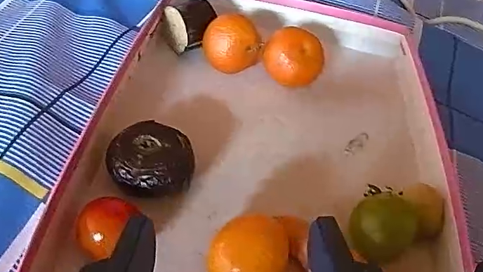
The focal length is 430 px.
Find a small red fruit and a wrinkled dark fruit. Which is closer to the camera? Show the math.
Small red fruit: pixel (102, 228), depth ≈ 16.9 cm
Wrinkled dark fruit: pixel (151, 157), depth ≈ 20.0 cm
Compare the depths: 16.9 < 20.0
Closer: small red fruit
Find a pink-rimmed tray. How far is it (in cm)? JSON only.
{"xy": [428, 115], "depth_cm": 25.0}
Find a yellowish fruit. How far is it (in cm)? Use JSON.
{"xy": [427, 210], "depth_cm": 20.0}
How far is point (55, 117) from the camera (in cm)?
23.8
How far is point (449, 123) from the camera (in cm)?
29.7
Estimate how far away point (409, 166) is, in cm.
24.8
